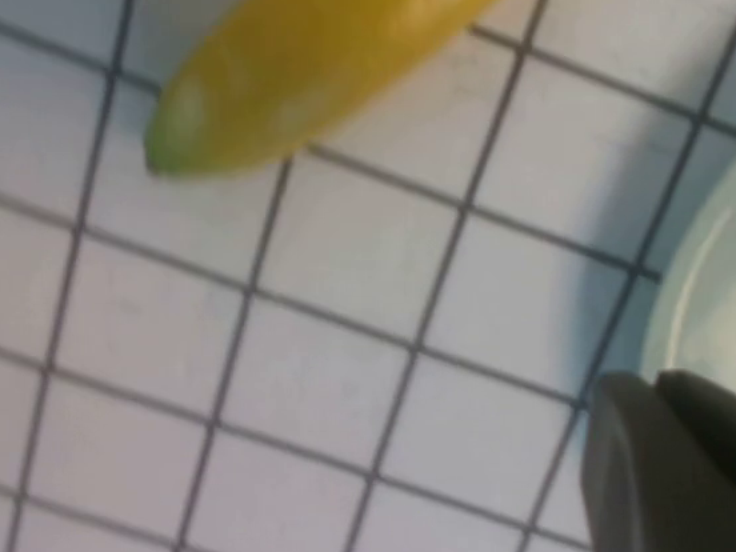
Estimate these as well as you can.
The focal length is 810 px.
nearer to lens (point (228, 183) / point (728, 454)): Point (728, 454)
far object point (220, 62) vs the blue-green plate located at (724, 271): The blue-green plate located at (724, 271)
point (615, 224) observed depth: 0.214 meters
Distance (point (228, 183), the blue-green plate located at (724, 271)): 0.132 meters
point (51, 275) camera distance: 0.220 meters
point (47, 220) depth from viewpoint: 0.216 meters
